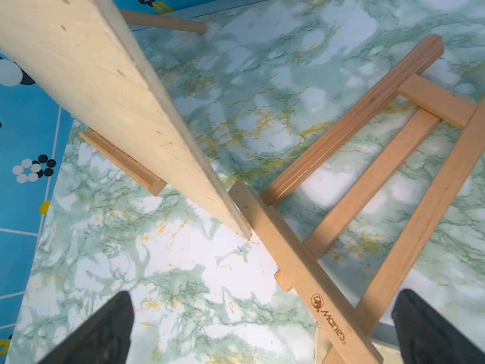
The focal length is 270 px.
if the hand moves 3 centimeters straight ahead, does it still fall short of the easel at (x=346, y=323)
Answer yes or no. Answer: yes
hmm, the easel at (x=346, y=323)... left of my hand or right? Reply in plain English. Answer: Aligning the TCP with the easel at (x=346, y=323) requires a shift to the right.
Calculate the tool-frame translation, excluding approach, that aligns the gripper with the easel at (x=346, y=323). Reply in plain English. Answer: The in-plane displacement from the gripper axis to the easel at (x=346, y=323) amounts to 6.6 centimeters right and 10.8 centimeters down.
